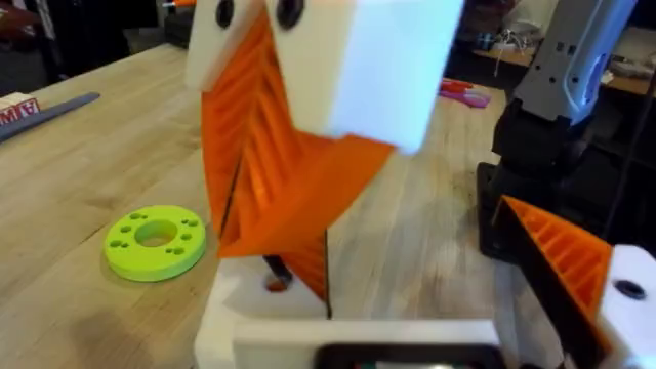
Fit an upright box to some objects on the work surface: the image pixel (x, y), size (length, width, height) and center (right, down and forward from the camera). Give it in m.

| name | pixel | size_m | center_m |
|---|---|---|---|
| lime green plastic ring | [153, 243] | [0.084, 0.083, 0.020] | [-0.162, 0.057, 0.354] |

